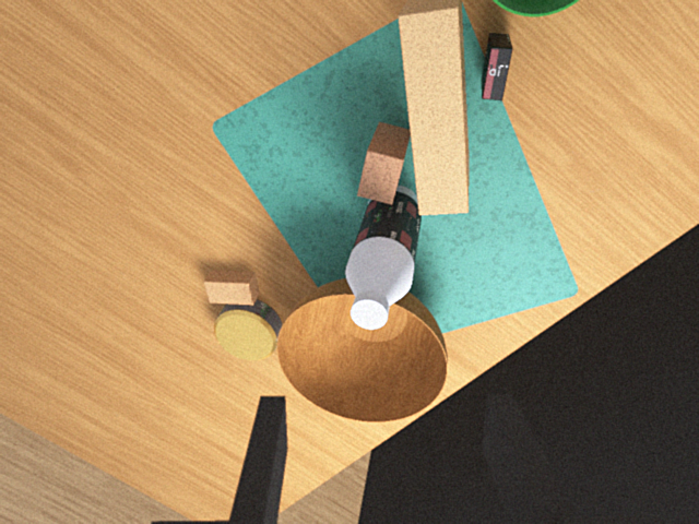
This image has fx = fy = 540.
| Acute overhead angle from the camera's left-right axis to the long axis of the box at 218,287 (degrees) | 5° |
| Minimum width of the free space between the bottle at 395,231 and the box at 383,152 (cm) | 1.6 cm |
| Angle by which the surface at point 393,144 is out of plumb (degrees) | 0° |
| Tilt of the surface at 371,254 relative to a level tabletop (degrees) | 65° |
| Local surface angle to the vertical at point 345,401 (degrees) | 12° |
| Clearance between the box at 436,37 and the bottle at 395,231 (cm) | 4.0 cm |
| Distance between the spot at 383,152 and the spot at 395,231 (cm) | 7.3 cm |
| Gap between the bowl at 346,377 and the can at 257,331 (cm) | 4.0 cm |
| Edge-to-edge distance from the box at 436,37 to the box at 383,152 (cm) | 1.4 cm |
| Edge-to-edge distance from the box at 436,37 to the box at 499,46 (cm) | 1.4 cm |
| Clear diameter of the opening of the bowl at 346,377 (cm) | 19.0 cm |
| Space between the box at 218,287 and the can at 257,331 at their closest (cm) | 0.5 cm |
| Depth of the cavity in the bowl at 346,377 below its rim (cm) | 8.7 cm |
